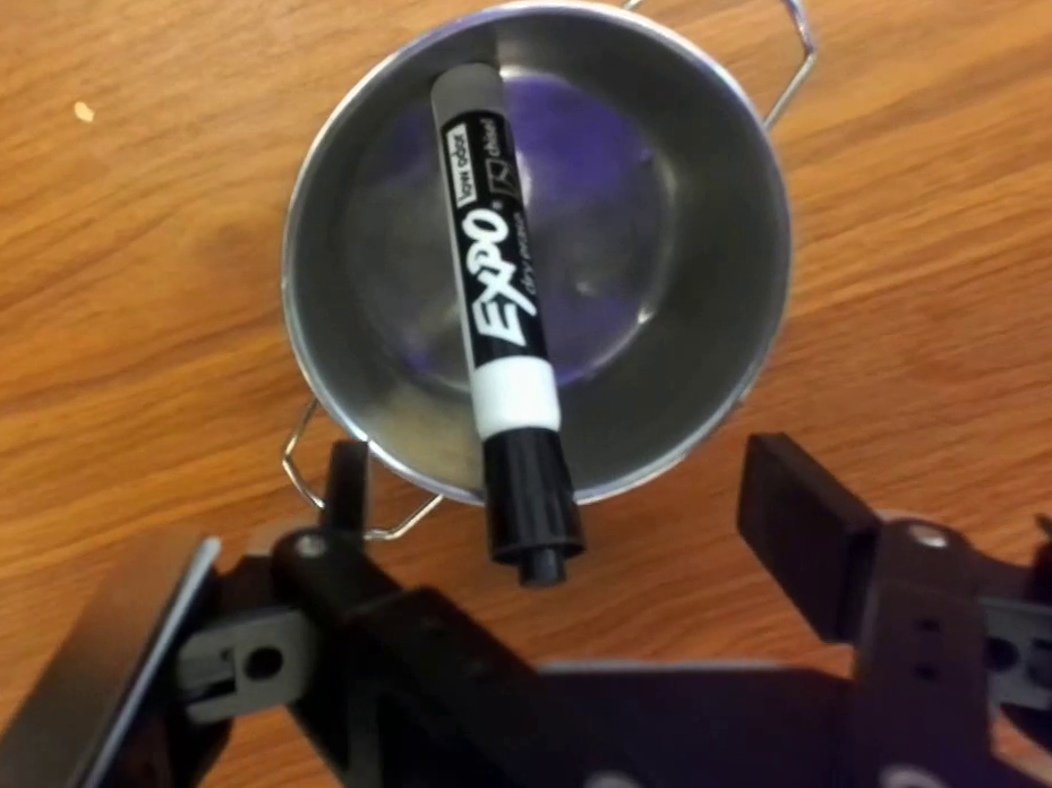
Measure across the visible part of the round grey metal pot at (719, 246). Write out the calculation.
Physical size ~ 10.2 cm
Edges: (283, 250), (790, 250)
Size in the image = 790 - 283 = 507 px
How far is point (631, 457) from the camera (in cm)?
18.7
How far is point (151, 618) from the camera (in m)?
0.10
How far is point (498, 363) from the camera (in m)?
0.17
